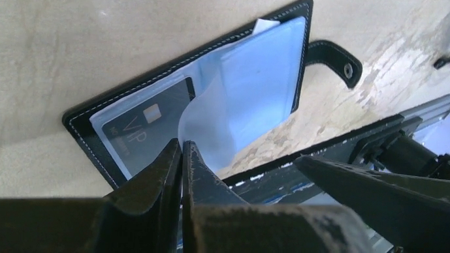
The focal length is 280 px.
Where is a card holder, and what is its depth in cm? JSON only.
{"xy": [219, 94], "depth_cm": 17.4}
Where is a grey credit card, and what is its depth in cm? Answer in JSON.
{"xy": [139, 132], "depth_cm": 15.7}
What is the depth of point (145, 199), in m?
0.073
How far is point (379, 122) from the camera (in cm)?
42.1
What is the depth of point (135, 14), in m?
0.124
